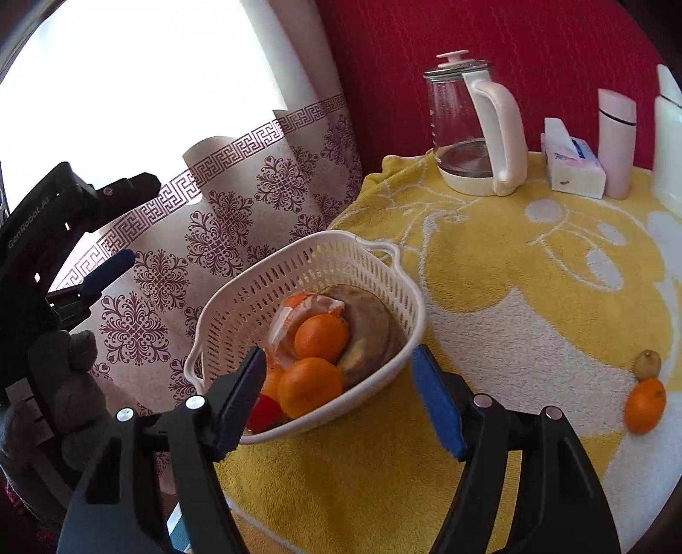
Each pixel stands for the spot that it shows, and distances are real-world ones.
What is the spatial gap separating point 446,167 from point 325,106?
563mm

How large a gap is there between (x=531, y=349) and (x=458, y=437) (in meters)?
0.150

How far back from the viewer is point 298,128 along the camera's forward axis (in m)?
0.602

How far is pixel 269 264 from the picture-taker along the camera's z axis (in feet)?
0.809

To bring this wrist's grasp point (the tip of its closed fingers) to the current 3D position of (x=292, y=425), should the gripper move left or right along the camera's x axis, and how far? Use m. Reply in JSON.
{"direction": "left", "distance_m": 0.025}

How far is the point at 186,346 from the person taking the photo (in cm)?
40.2

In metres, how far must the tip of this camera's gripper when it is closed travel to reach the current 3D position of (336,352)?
0.040

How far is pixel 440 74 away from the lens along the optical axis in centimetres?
23.4

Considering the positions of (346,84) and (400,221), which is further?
(346,84)

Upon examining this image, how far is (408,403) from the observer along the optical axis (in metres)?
0.172

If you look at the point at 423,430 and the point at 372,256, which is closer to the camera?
the point at 423,430

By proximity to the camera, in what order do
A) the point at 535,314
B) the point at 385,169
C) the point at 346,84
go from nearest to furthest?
1. the point at 535,314
2. the point at 385,169
3. the point at 346,84

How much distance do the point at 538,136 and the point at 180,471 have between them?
849 millimetres

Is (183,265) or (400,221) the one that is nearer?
(400,221)

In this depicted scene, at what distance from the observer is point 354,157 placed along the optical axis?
843 millimetres

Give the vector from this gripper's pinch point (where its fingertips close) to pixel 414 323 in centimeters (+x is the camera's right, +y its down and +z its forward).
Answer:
(4.5, -1.1, 2.3)

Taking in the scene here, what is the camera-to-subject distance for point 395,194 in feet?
1.246

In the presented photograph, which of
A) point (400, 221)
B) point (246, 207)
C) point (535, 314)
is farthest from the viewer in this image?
point (246, 207)

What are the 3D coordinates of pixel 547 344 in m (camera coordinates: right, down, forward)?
(0.165, 0.050, 0.154)

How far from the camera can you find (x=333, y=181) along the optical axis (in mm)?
718

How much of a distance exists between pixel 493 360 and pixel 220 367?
21.7 cm

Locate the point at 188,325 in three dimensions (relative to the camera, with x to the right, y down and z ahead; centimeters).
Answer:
(-31.5, 9.3, 47.7)

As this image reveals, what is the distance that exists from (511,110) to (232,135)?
0.515 meters

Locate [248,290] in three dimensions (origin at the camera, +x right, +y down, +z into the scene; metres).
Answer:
(-0.089, 0.010, 0.247)

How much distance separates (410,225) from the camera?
1.018 ft

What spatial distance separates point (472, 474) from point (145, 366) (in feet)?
1.511

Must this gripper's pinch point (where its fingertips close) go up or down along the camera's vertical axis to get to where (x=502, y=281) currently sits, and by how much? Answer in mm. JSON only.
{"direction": "up", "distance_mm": 36}
